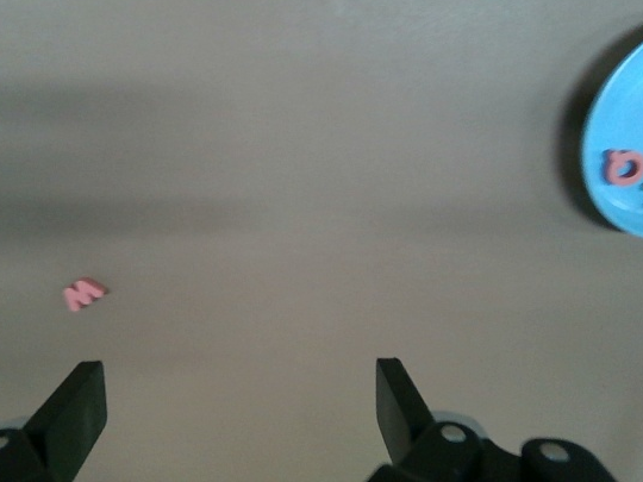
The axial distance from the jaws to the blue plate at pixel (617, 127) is 24.5 centimetres.
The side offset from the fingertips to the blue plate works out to 31.6 centimetres to the right.
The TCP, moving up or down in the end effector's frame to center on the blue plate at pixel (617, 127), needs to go 9.3 centimetres up.
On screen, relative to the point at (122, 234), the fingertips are lower.
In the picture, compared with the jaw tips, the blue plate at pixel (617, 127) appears higher.
